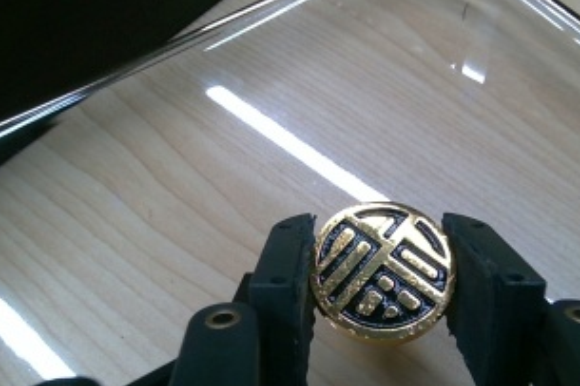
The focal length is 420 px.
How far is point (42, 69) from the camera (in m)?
0.15
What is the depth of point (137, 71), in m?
0.18
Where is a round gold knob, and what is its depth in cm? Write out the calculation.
Position in the image: (383, 269)
Endpoints: (382, 204), (382, 341)
Span in the image = 341 - 204 = 137 px
Physical span ~ 3.1 cm
Depth = focal length * physical span / span in the image = 420 * 3.1 / 137 = 9.5 cm
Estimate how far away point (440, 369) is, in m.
0.12
